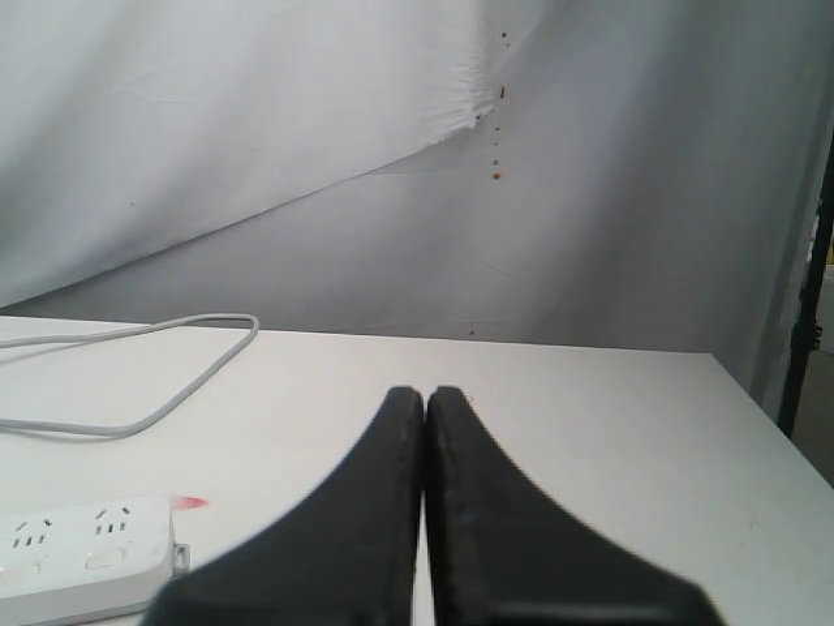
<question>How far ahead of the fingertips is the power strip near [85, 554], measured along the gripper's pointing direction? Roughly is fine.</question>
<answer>Around 7 in to go.</answer>
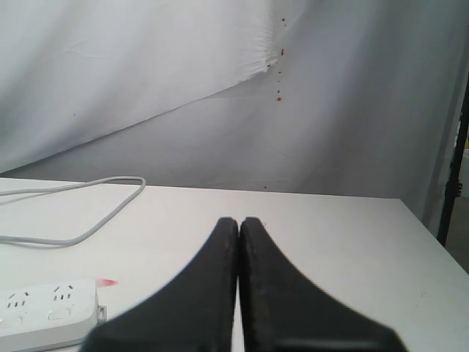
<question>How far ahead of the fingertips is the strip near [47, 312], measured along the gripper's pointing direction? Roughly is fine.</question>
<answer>Around 7 in to go.</answer>
